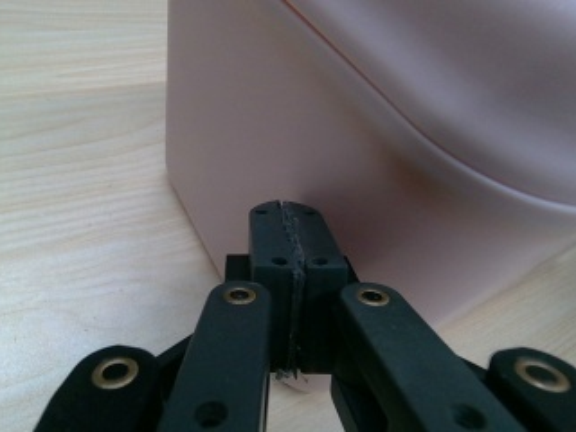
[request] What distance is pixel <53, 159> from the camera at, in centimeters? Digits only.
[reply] 19.7
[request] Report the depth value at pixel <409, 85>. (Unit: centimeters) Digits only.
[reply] 6.9
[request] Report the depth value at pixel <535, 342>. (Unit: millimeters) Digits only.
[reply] 209
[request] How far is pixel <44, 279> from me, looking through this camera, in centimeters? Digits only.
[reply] 15.6
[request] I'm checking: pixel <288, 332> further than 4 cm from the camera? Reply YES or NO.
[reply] YES
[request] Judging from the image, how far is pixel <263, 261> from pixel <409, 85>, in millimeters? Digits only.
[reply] 43
